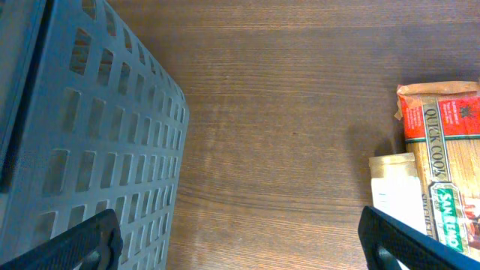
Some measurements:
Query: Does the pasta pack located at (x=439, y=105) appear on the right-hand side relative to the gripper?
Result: yes
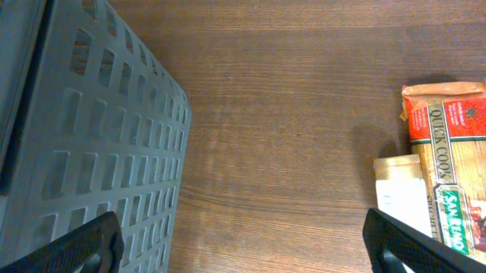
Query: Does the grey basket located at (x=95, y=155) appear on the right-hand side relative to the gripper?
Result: no
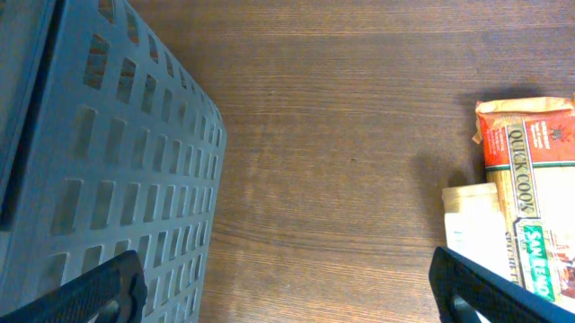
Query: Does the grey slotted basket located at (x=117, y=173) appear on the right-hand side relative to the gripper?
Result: no
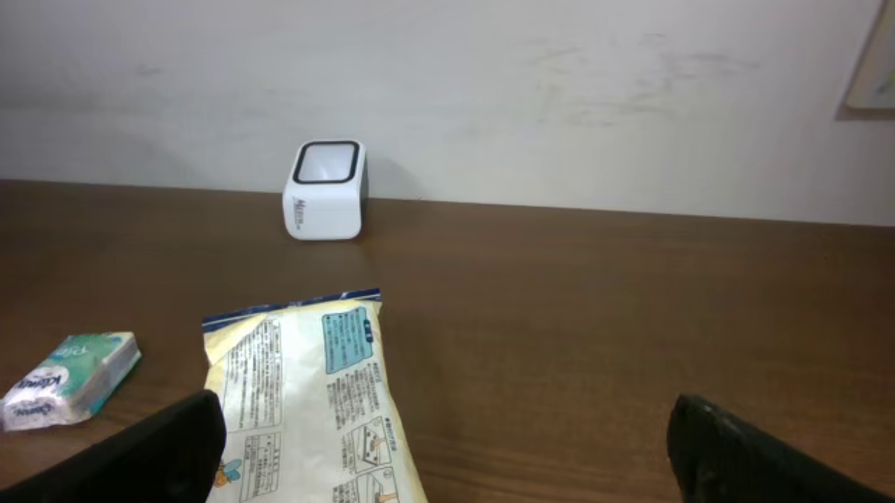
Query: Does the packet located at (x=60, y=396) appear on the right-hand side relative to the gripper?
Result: no
